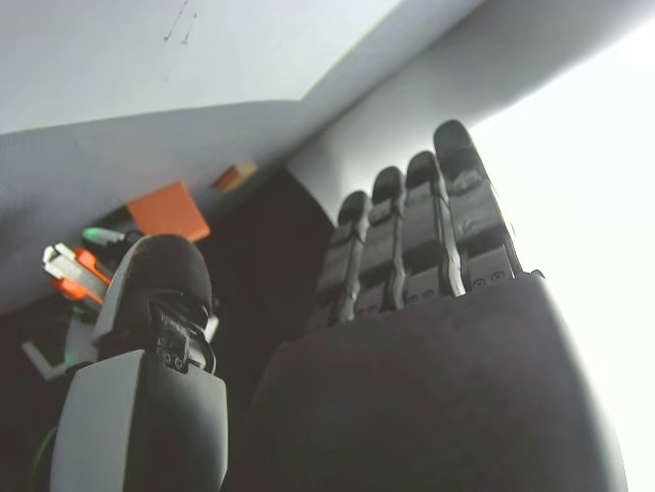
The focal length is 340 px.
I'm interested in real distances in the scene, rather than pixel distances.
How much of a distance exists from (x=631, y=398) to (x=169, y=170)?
589mm

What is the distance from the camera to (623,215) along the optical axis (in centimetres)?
35.2

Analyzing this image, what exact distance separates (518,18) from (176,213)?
1.312 feet

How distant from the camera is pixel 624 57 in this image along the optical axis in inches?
11.64

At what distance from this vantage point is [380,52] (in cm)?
31.2

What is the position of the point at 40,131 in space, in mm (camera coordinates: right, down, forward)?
(-164, -69, 174)

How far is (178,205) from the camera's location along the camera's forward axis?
0.369 meters

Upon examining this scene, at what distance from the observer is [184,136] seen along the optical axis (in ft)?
0.880

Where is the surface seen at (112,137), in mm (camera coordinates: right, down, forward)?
(-154, -80, 215)

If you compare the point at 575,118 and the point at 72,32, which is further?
the point at 575,118

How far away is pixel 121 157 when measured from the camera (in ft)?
0.813

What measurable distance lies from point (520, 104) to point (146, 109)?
0.349 metres

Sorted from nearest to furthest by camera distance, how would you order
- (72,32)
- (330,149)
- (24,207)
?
(72,32)
(24,207)
(330,149)

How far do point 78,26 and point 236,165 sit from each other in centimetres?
29.8

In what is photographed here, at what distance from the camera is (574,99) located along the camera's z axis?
331 millimetres

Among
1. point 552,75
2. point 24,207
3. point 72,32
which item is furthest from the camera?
point 552,75

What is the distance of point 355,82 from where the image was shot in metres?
0.356

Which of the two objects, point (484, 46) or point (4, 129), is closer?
point (4, 129)

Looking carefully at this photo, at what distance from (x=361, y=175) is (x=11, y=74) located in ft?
1.263

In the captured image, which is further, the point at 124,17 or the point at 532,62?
the point at 532,62

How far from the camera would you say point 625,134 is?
1.061 feet

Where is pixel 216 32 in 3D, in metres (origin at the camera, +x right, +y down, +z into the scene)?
(-0.065, -0.112, 0.163)

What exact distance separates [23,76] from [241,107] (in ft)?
0.504
